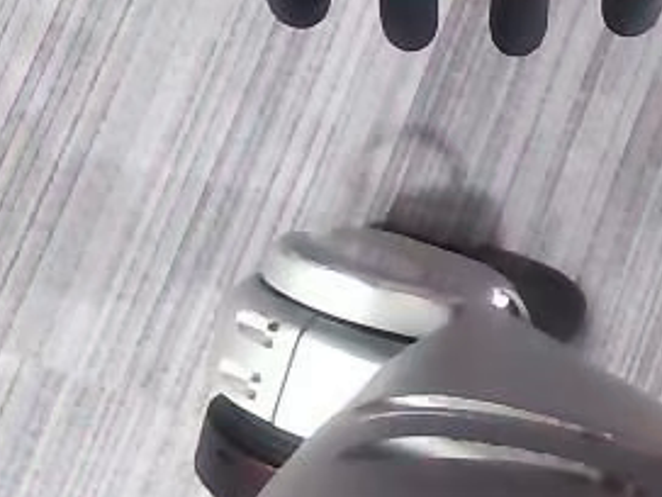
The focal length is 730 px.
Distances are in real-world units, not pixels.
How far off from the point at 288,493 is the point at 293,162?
18.24 inches

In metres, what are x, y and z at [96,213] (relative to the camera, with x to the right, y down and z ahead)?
(-0.171, -0.028, 0.607)

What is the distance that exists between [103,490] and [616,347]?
0.410m

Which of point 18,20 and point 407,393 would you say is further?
point 18,20

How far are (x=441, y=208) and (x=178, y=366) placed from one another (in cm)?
23.5

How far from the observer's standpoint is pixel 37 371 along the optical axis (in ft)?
2.006

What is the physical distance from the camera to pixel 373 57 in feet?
1.947

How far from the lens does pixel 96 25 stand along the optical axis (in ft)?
1.986

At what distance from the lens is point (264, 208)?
1.968 ft

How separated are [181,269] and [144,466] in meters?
0.150

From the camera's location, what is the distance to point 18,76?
610 millimetres

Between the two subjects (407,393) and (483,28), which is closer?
(407,393)

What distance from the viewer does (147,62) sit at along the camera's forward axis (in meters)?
0.604

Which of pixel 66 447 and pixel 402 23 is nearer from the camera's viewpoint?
pixel 402 23

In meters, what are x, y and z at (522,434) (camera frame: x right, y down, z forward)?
(0.039, 0.039, 0.149)

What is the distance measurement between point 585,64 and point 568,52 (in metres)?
0.018

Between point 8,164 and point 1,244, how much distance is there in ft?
0.196

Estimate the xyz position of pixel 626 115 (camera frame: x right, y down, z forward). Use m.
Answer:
(0.245, -0.111, 0.577)

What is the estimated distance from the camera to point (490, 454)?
14.1 centimetres

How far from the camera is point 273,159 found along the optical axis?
599 millimetres

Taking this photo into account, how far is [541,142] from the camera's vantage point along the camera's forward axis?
0.583 m
